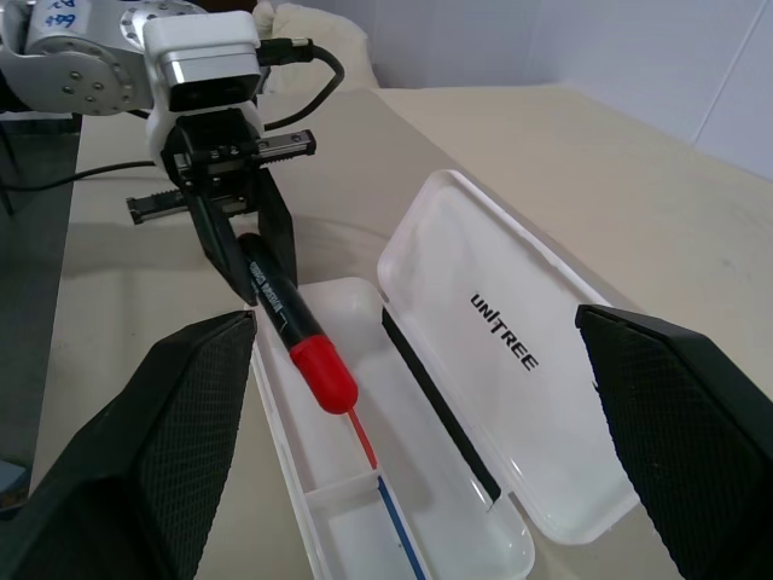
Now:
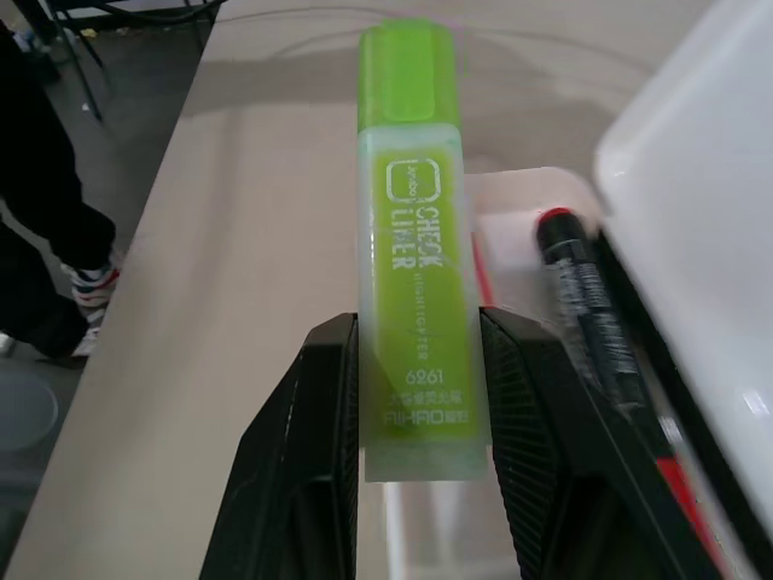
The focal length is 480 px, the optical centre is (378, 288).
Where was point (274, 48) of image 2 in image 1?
hidden
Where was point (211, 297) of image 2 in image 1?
hidden
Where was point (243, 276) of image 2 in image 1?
hidden
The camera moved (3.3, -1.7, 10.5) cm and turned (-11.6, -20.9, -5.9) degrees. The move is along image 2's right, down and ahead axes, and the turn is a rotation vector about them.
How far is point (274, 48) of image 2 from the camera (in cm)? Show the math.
Same point in image 1: hidden, so can't triangulate
Depth by eye ≈ 32.1 cm
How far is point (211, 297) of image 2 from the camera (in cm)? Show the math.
Same point in image 1: hidden, so can't triangulate
Depth by eye ≈ 19.1 cm
